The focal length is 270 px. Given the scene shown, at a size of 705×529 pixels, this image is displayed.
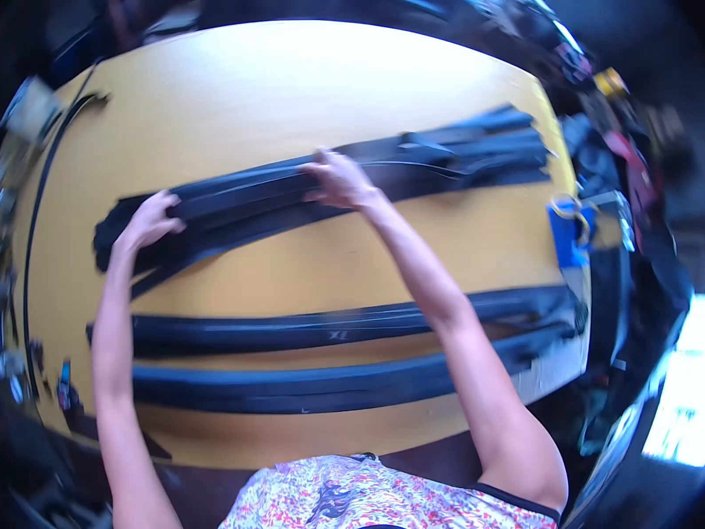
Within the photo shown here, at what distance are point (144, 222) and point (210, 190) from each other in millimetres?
145

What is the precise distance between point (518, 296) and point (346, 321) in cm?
46.7

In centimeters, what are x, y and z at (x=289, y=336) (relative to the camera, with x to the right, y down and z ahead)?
(-12.1, 14.0, 50.4)

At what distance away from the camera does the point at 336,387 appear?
47.6 centimetres

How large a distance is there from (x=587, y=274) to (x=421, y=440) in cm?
82.2

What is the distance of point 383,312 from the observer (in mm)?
516

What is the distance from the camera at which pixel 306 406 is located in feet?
1.658

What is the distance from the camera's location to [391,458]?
3.783 feet

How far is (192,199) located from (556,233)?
3.149 ft

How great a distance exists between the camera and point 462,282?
2.024 ft

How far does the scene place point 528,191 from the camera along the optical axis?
2.148ft

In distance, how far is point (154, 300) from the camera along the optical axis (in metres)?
0.446

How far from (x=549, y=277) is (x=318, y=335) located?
0.697 meters

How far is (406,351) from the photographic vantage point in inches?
20.43

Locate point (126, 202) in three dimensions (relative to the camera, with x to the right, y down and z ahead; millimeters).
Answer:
(-499, -139, 433)

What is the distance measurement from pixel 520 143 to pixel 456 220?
391mm

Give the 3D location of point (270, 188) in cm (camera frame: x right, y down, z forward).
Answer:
(-15.2, -14.2, 47.5)

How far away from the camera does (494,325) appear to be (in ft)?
1.903
